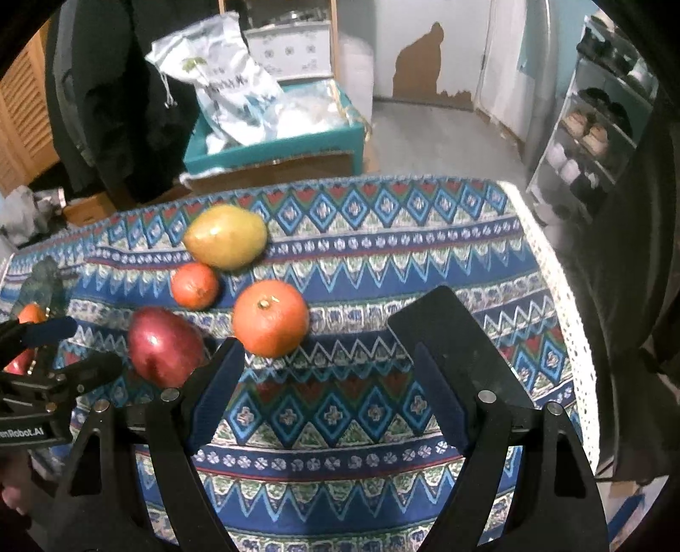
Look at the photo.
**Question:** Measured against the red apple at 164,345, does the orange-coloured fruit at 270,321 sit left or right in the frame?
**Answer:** Right

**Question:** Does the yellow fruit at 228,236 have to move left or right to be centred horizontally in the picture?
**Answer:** Right

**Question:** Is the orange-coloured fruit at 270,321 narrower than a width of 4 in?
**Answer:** Yes

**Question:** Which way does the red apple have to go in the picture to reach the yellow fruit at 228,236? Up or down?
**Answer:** Up

